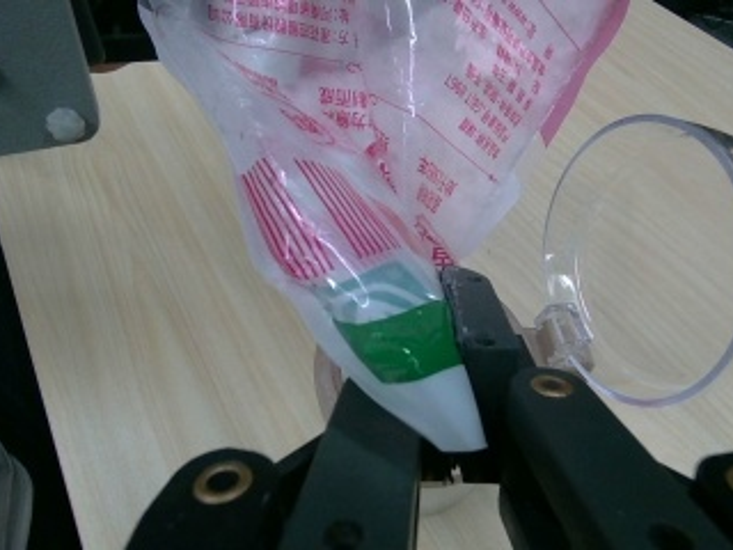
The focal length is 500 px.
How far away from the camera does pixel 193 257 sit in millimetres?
317

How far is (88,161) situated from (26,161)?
0.142 feet

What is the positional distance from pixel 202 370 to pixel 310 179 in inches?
8.65

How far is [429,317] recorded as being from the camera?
0.260 feet

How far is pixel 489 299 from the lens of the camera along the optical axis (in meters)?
0.094

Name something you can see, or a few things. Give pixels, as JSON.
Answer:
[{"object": "clear lid", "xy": [674, 257]}, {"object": "bag", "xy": [392, 138]}]

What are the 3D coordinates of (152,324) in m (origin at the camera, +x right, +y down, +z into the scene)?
(-0.122, 0.028, 0.293)

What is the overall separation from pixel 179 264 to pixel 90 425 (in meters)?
0.102

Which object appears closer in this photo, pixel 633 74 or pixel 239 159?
pixel 239 159

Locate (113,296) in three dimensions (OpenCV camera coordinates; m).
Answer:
(-0.150, 0.013, 0.304)

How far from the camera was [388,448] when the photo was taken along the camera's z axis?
6.6cm

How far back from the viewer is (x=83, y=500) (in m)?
0.242

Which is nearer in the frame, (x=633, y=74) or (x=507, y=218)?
(x=507, y=218)

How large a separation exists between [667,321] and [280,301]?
8.89 inches

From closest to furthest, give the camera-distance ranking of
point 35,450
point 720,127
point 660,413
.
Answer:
point 660,413
point 35,450
point 720,127

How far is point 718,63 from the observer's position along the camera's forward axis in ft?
1.385

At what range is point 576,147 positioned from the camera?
36.6 cm

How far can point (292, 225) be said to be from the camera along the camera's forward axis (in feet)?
0.263
